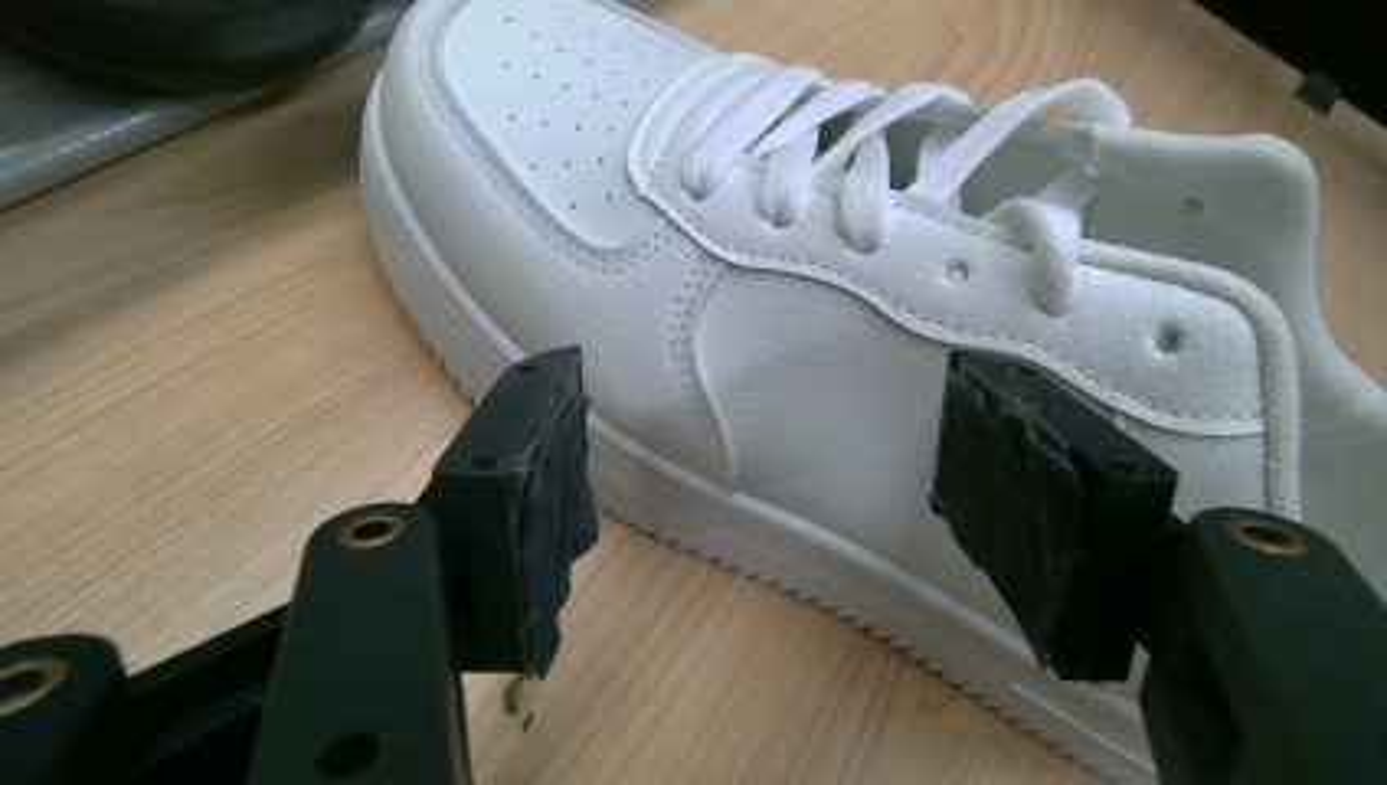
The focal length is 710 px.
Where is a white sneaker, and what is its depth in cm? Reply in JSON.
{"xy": [665, 204], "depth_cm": 13.5}
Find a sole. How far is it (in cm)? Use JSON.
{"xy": [724, 528], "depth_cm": 15.5}
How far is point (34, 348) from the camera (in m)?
0.15
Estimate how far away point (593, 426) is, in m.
0.15
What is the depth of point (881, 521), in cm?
13.8
